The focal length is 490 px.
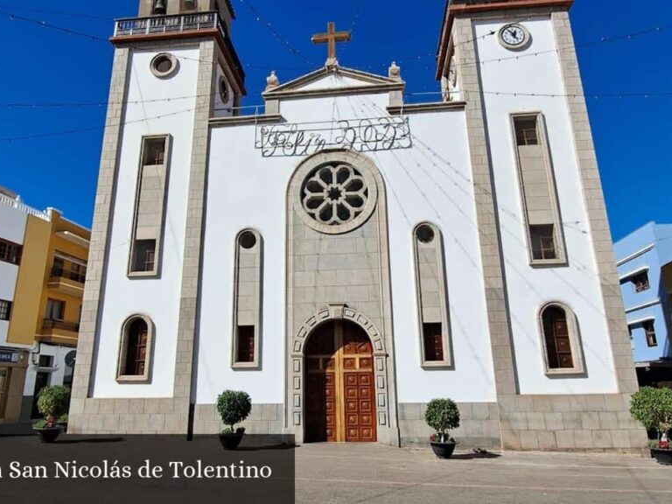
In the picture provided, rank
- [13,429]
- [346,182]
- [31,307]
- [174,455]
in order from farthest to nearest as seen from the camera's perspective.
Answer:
[31,307], [13,429], [346,182], [174,455]

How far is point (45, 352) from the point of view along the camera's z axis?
2736 centimetres

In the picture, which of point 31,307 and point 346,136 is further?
point 31,307

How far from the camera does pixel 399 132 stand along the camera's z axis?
17.4 m

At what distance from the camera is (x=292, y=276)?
16092 millimetres

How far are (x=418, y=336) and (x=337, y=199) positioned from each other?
535 centimetres

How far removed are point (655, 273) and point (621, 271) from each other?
136 inches

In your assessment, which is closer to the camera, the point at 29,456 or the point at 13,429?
the point at 29,456

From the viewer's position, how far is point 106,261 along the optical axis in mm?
16776

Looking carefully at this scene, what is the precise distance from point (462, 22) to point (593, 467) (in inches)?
600

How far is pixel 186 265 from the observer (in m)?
16.4

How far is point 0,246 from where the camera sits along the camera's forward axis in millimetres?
25314

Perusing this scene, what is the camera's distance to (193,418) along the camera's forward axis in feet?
49.5

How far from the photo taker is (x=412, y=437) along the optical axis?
1446 cm

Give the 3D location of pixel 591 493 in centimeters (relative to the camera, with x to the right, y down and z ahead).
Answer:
(465, 440, 911)

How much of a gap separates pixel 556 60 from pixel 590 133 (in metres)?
3.16

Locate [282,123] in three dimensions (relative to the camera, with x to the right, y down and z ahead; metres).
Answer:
(-1.97, -4.69, 17.94)

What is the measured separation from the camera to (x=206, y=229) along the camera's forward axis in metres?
16.9

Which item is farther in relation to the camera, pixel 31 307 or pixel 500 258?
pixel 31 307

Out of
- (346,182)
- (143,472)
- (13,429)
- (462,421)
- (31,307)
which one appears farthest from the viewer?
(31,307)

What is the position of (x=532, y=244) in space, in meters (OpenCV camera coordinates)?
(6.37, -0.24, 16.16)

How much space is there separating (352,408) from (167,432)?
5690mm

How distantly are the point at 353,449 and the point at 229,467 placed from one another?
4.21 meters
